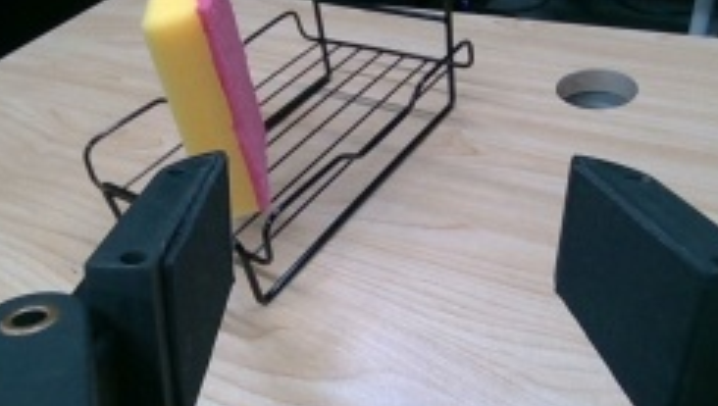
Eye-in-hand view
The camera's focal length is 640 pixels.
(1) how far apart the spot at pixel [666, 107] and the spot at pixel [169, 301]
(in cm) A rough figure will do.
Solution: 39 cm or so.
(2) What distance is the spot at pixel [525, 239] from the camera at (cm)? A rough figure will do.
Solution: 32 cm or so.
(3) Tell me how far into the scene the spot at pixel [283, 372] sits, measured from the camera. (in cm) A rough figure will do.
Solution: Maybe 29 cm.
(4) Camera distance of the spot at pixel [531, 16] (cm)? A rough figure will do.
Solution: Close to 187 cm.
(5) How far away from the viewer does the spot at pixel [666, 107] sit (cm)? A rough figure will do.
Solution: Approximately 39 cm.
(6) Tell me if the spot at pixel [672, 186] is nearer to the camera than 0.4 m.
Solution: Yes.
